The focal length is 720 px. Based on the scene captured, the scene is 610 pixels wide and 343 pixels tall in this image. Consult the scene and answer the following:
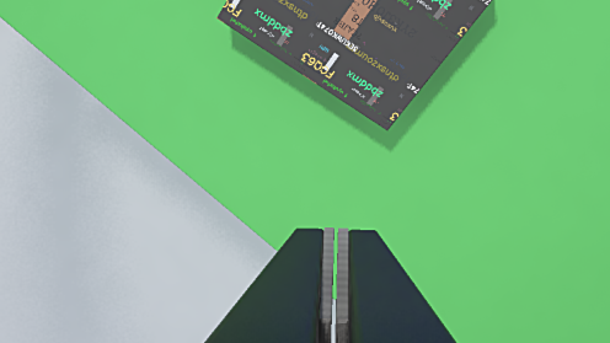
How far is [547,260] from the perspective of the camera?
417mm

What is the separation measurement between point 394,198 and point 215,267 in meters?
1.011

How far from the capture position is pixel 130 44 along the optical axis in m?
0.382

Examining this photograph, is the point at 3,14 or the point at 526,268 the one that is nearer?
the point at 3,14

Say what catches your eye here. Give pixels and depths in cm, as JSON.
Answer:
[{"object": "box", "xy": [360, 23], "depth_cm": 33.3}]

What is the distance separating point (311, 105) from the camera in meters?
0.387

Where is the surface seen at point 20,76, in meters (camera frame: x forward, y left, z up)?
(1.235, 0.484, 0.161)

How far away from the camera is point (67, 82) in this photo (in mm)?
1231

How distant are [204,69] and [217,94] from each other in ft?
0.049

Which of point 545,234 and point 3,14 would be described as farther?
point 545,234

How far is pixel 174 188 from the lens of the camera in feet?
4.290

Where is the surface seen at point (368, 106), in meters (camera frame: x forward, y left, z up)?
(0.352, -0.031, 0.032)

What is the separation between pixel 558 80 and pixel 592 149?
0.147 ft

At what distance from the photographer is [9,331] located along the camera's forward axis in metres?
1.516

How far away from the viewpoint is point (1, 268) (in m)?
1.438

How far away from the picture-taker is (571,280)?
1.386 ft

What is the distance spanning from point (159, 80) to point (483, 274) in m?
0.219
